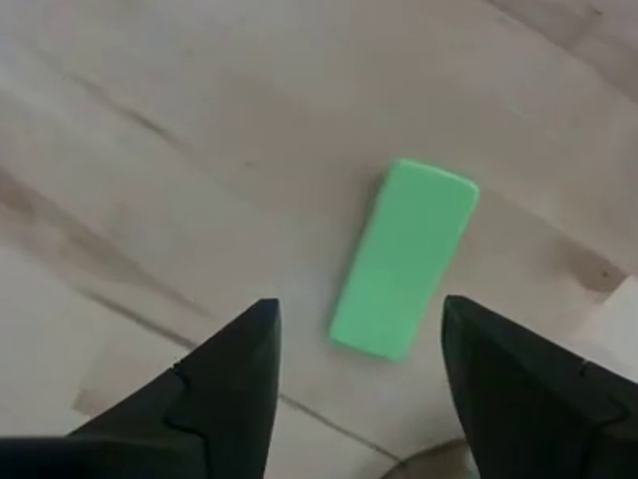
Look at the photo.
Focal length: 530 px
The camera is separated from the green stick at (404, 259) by 5.2 inches.
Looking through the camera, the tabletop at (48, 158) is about 5.6 inches away.
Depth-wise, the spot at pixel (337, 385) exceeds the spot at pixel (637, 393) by 3.6 inches.
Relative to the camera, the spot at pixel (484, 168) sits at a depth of 5.1 inches.
